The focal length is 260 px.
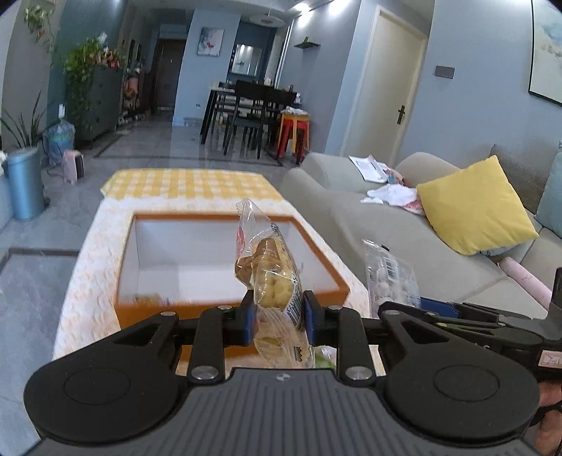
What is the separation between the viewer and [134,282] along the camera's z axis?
1.191 feet

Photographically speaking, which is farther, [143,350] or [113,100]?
[113,100]

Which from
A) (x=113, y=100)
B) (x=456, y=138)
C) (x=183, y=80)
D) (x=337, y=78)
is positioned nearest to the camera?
(x=456, y=138)

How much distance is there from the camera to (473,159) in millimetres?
1188

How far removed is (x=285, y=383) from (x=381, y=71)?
3.122 meters

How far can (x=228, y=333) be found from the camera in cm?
9.6

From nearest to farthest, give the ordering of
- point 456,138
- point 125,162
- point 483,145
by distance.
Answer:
point 483,145 → point 456,138 → point 125,162

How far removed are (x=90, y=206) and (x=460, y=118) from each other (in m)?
2.352

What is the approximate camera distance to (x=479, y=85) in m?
1.048

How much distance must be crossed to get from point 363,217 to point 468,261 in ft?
1.406

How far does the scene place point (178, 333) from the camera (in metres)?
0.088

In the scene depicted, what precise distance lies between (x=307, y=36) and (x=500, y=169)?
10.755 ft

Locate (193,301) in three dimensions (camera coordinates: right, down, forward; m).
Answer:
(-0.145, 0.107, 0.407)

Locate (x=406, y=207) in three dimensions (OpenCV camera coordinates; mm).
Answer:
(542, -125, 1040)

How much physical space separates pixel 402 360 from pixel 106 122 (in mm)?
3742

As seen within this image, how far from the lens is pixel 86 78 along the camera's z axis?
1.710m

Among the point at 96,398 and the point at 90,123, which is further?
the point at 90,123

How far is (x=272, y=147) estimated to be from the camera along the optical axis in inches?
131.15

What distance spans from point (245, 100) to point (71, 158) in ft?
8.117

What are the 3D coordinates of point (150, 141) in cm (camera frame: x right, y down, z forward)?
(-165.9, -120.2, 287.1)

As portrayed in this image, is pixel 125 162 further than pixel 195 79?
No

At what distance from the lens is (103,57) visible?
78.65 inches

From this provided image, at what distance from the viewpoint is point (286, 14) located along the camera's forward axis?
321.2 centimetres
